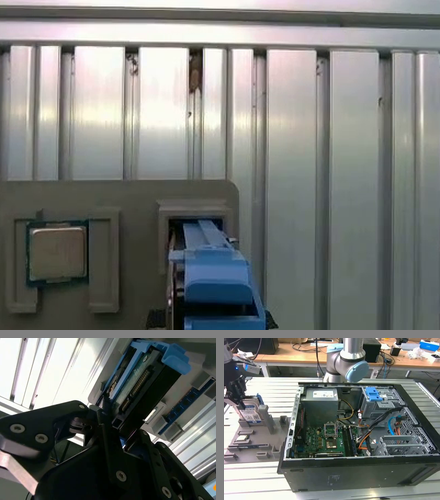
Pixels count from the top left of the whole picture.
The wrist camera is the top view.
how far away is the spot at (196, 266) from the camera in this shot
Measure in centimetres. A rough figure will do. The spot at (196, 266) sits about 12 cm away.
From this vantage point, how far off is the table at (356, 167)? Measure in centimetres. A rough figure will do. It's 28 cm away.
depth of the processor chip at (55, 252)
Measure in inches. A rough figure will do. Somewhere near 10 in.
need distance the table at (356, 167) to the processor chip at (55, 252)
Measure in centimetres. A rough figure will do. Roughly 19 cm in a straight line.
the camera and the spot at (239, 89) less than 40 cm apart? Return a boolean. true
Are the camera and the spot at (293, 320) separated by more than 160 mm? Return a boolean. true
